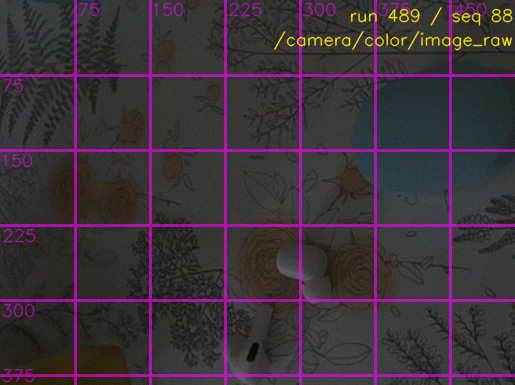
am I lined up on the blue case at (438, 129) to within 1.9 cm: no
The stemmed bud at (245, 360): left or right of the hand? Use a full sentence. The lateral correction needed for the stemmed bud at (245, 360) is to the left.
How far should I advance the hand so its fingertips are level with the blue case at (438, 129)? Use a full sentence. The approach depth from the fingertips to the blue case at (438, 129) is about 11.1 cm.
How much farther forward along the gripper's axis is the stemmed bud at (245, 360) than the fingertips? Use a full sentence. Along the gripper's pointing direction, the stemmed bud at (245, 360) lies ahead of the fingertips by 11.0 cm.
